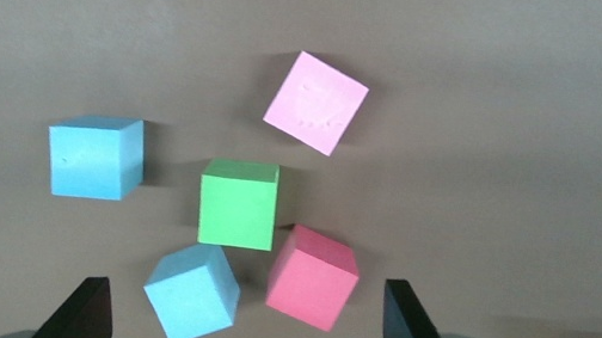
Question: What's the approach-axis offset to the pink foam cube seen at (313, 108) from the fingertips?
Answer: 20.9 centimeters.

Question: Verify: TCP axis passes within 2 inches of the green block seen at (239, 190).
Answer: Yes.

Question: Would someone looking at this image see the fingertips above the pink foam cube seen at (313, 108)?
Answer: No.

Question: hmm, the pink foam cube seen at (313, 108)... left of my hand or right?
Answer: Right.

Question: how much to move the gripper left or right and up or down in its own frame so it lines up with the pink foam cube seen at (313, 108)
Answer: 4.0 centimeters to the right, 6.2 centimeters up.

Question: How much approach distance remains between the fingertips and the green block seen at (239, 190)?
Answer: 21.8 centimeters.

